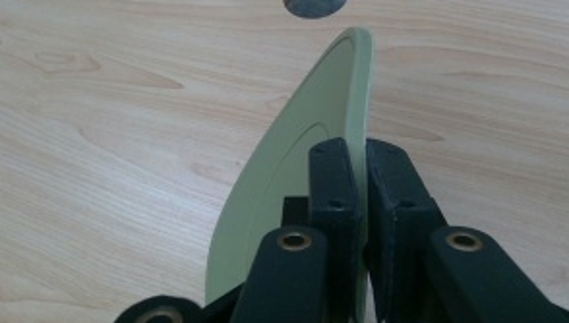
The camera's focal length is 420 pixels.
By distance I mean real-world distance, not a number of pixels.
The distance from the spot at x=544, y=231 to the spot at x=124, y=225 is 23 cm.
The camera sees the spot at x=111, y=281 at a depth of 24 cm.
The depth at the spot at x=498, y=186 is 22 cm.
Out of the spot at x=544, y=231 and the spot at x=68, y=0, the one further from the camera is the spot at x=68, y=0.
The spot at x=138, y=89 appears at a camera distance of 30 cm.
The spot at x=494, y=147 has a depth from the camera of 23 cm.
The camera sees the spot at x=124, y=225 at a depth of 26 cm.
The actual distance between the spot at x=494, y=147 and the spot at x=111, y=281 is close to 23 cm.
